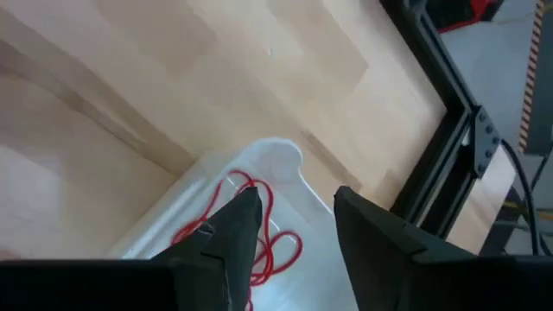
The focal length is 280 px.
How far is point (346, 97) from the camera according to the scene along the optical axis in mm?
249

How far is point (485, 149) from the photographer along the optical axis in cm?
31.4

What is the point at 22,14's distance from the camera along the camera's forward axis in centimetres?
14.7

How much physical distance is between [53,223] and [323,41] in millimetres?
227

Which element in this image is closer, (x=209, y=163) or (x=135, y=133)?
(x=135, y=133)

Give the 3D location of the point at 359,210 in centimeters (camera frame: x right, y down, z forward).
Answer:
(2.5, 1.7, 8.3)

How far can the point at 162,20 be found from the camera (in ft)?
0.582

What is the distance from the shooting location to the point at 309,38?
0.227 metres

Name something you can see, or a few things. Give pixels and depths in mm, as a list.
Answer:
- white basket (285,164): 223 mm

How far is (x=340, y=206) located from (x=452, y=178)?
0.275m

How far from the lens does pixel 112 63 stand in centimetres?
16.7

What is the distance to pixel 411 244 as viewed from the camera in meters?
0.064

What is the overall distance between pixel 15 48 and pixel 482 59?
2268 mm

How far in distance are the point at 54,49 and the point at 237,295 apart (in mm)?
169

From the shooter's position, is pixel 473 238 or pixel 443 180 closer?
pixel 443 180

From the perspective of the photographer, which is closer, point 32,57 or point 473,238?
point 32,57

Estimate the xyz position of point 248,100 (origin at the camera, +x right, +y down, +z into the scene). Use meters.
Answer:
(-0.019, -0.039, 0.208)

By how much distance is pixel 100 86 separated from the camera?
0.165 metres
